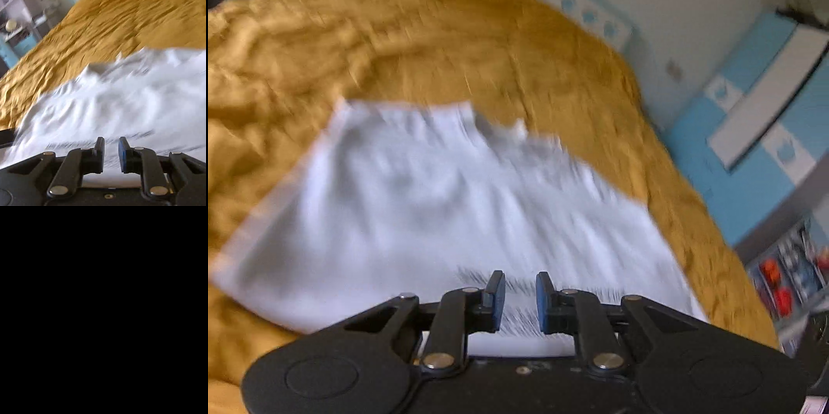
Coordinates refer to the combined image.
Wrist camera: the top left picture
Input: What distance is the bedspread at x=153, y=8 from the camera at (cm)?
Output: 82 cm.
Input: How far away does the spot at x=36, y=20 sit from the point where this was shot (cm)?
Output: 156 cm.
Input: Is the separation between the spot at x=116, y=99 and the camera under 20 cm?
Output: No.
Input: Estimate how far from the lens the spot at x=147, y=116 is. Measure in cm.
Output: 25 cm.
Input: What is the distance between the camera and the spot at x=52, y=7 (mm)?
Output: 1632 mm.
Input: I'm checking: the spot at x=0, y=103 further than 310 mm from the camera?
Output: Yes.
